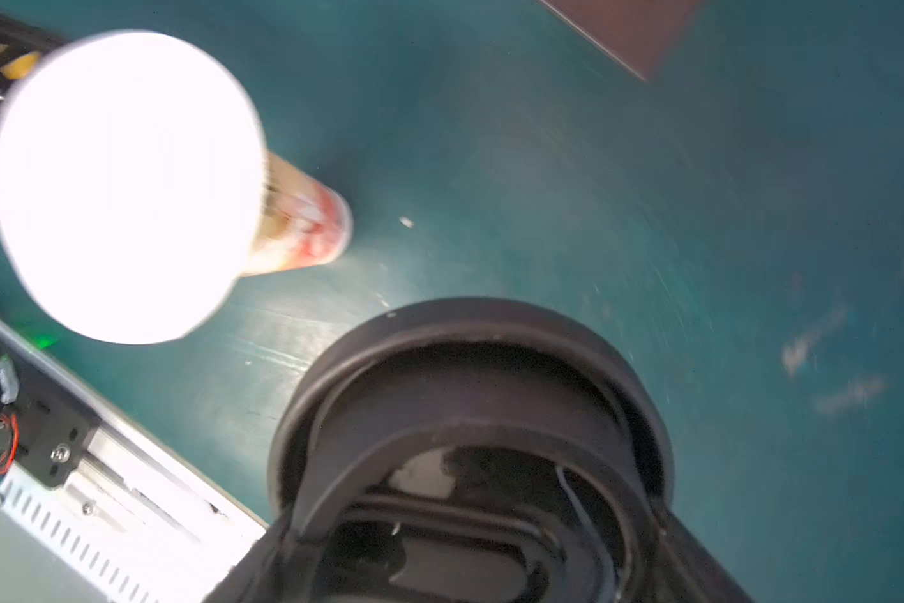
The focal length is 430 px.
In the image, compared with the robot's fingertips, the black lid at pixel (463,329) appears higher.
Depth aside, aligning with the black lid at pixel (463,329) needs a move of 1 millimeter to the right and 47 millimeters up.
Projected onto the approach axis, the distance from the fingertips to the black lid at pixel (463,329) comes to 7 millimeters.
